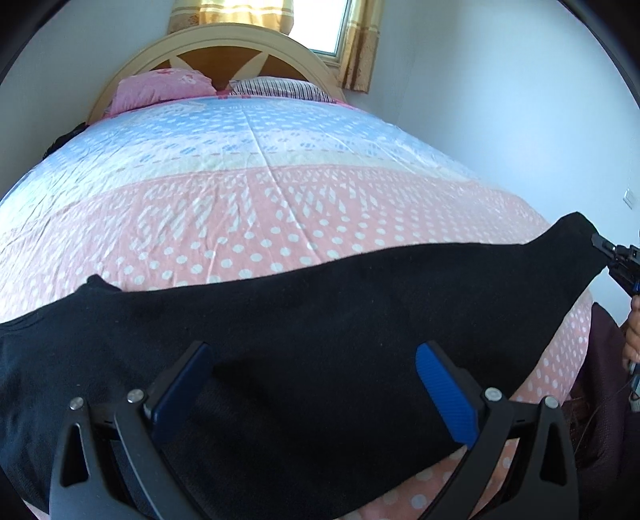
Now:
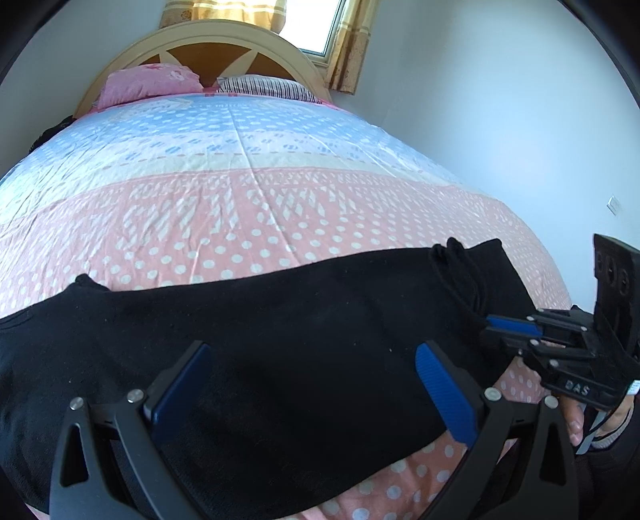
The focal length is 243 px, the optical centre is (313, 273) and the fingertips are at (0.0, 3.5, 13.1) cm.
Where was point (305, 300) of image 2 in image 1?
[328, 298]
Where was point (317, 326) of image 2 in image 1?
[340, 324]
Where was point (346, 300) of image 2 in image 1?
[370, 299]
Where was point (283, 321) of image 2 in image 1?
[305, 320]
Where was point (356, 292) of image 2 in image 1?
[381, 289]
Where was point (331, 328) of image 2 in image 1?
[355, 327]
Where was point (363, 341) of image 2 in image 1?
[388, 340]
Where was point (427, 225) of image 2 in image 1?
[450, 221]
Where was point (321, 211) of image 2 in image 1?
[342, 208]
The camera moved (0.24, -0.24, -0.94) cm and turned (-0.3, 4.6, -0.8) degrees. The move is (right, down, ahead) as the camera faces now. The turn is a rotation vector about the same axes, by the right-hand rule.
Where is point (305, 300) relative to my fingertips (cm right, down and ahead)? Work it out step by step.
In image 1: (328, 298)
Lens distortion: small
Without the rotation = (328, 298) rotated by (0.3, -4.6, 0.8) degrees = (308, 297)
Parallax in x = 308 - 305 = 3 px, too small to triangulate
Depth by eye ≈ 16.6 cm
Right of the camera = (x - centre x) · depth / focal length = (305 - 313) · 16.6 / 243 = -0.5 cm
Down from the camera = (y - centre y) · depth / focal length = (300 - 273) · 16.6 / 243 = 1.8 cm
From the fingertips = (right, down, depth) - fingertips = (-0.5, 1.8, 16.6) - (0.0, 3.5, 13.1) = (-0.5, -1.7, 3.5) cm
Would the fingertips close on that exact spot? no
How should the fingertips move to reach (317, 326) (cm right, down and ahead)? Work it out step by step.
In image 1: (340, 324)
Lens distortion: small
Without the rotation = (340, 324) rotated by (0.3, -4.6, 0.8) degrees = (320, 323)
Parallax in x = 320 - 317 = 3 px, too small to triangulate
Depth by eye ≈ 15.4 cm
Right of the camera = (x - centre x) · depth / focal length = (317 - 313) · 15.4 / 243 = 0.3 cm
Down from the camera = (y - centre y) · depth / focal length = (326 - 273) · 15.4 / 243 = 3.4 cm
From the fingertips = (right, down, depth) - fingertips = (0.3, 3.4, 15.4) - (0.0, 3.5, 13.1) = (0.3, -0.1, 2.3) cm
Would the fingertips close on that exact spot? no
